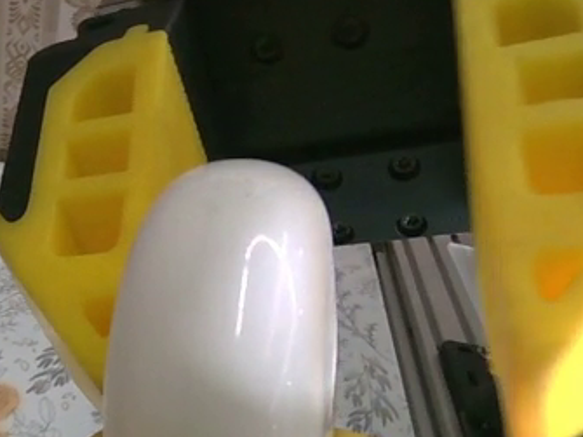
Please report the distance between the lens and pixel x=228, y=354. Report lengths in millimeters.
~57mm
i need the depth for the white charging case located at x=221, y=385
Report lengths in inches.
~2.2in
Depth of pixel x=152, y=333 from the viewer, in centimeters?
~5.9cm
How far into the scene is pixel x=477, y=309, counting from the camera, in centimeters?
~61.3cm
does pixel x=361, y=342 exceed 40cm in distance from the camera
yes
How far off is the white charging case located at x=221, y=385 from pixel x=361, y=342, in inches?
~18.8in
